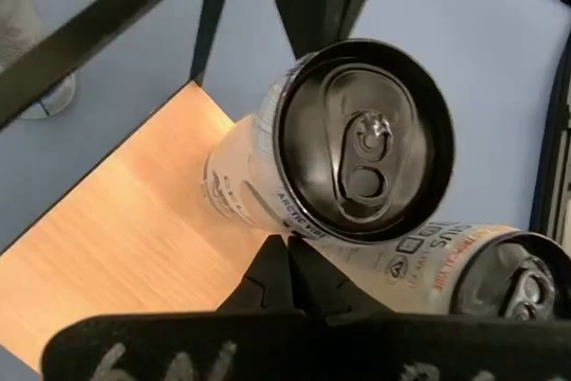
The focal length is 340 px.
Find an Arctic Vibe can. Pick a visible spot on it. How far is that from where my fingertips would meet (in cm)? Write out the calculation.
Where the fingertips would meet: at (289, 251), depth ≈ 10.9 cm
Arctic Vibe can: at (328, 168), depth ≈ 8.6 cm
Ahead = object depth - fingertip depth = 8.6 - 10.9 = -2.3 cm
Right of the fingertips ≈ 0.7 cm
Down from the fingertips ≈ -2.5 cm
Straight-line distance = √(ahead² + right² + down²) = √((-2.3)² + 0.7² + (-2.5)²) = 3.5 cm
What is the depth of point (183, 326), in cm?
3.6
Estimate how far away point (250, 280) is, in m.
0.07
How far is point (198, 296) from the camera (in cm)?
22.5
